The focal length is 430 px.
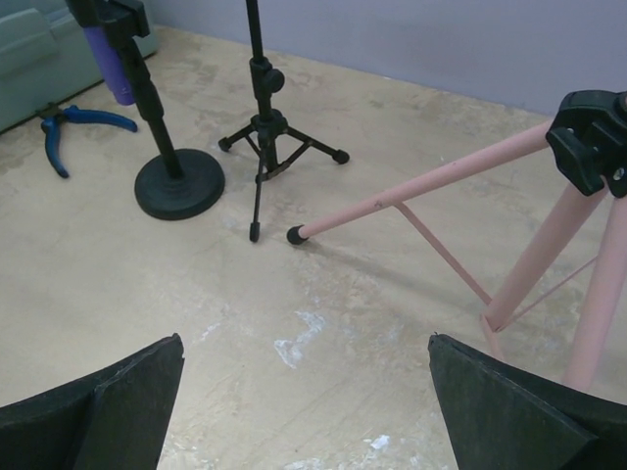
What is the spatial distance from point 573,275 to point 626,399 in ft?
0.415

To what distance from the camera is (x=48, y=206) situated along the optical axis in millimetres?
518

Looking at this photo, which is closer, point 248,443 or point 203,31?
point 248,443

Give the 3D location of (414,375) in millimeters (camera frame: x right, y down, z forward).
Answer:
(92, 128, 385)

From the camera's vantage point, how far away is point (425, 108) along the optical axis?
611 mm

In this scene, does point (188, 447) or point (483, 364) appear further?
point (188, 447)

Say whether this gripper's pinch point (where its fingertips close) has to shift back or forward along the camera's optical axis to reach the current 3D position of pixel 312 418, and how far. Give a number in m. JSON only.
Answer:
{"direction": "forward", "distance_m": 0.219}

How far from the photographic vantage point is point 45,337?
41.5cm

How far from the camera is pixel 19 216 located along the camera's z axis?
0.509 metres

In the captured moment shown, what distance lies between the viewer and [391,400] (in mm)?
372

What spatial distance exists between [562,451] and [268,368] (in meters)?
0.344

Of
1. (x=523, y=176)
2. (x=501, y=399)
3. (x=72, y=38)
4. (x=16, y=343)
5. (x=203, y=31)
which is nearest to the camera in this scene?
(x=501, y=399)

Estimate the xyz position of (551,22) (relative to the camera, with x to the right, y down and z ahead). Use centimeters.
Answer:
(28.9, -25.9, 51.6)

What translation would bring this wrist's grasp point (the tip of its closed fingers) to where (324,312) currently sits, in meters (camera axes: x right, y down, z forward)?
(0.014, 0.040, 0.279)

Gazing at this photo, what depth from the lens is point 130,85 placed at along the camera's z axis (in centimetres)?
40.8

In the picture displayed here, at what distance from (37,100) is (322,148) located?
425mm

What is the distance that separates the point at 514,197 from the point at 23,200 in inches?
23.75

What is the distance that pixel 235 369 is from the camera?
0.392m

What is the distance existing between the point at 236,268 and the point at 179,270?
0.202 feet

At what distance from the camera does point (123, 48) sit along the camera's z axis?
1.210 ft

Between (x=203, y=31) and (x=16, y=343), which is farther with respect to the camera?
(x=203, y=31)

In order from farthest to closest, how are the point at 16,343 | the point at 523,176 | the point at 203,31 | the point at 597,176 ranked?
the point at 203,31 > the point at 523,176 > the point at 16,343 > the point at 597,176

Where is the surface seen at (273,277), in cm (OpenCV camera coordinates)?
(-4.2, 4.5, 45.0)

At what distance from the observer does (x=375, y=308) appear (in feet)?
1.395

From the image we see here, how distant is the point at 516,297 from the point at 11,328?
47.2cm

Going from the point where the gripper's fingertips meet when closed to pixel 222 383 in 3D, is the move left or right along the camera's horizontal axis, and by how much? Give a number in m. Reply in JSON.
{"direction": "left", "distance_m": 0.080}

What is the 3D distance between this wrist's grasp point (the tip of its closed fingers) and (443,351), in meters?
0.046
